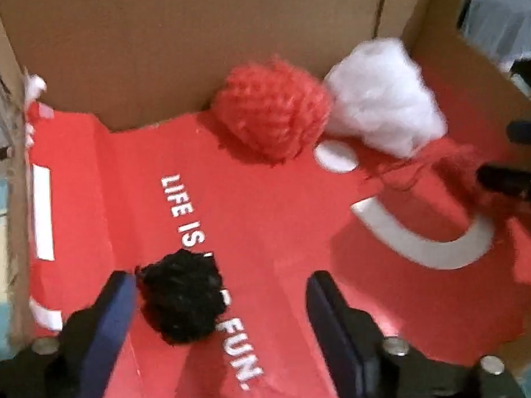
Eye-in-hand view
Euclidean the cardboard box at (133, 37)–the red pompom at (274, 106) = 10.0 cm
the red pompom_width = 7.4 cm
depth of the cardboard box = 20.6 cm
